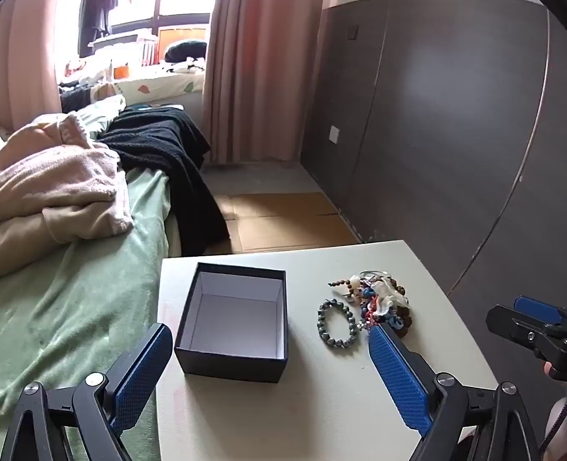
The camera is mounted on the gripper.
- Depth reading at the surface at (229, 122) (cm)?
= 144.0
- Can you tell me which is farther away, the surface at (79, 331) or the surface at (429, 246)?
= surface at (429, 246)
- Checking: how far is the surface at (223, 235) from my camera right now (cm)?
= 102.6
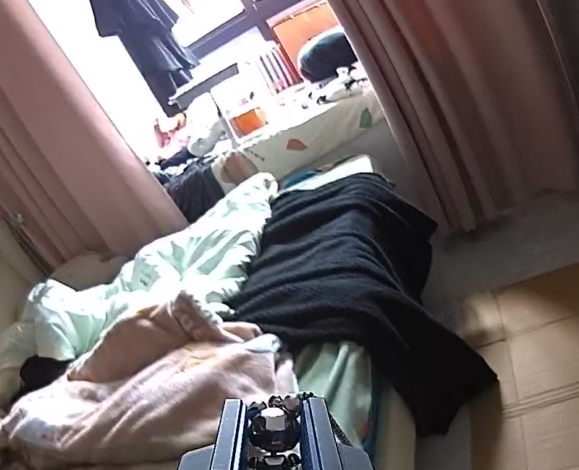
- Depth reading at the surface at (93, 332) (cm)?
= 115.1
- Can you tell me which is farther away, the surface at (40, 118) or the surface at (192, 145)?
= surface at (192, 145)
- Checking: how far is the surface at (558, 309) from my camera right now (cm)?
= 107.5
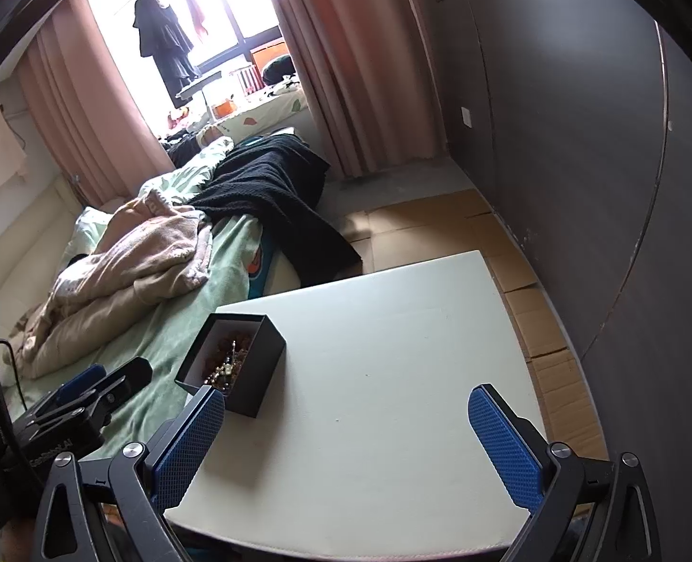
- Depth reading at the surface at (399, 54) (cm)?
= 112.2
- Checking: how far is the surface at (283, 64) from my camera right now (cm)?
= 135.4
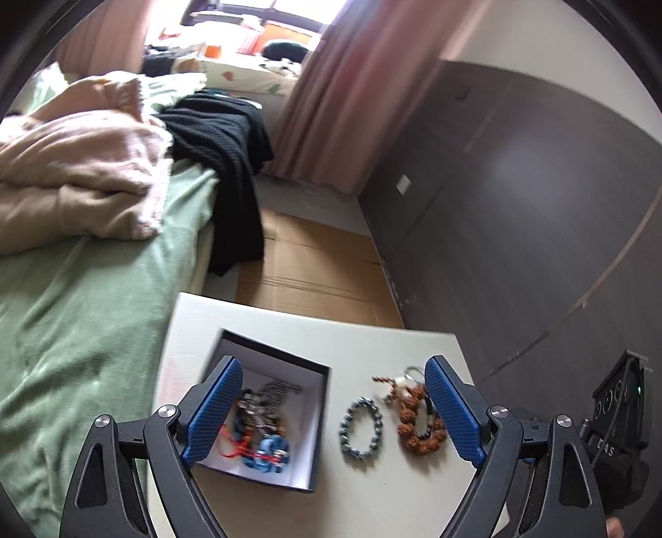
- Depth reading at the surface at (435, 261) (cm)?
= 94.9
- Checking: how far is the surface at (143, 275) from my camera right now (cm)?
= 25.5
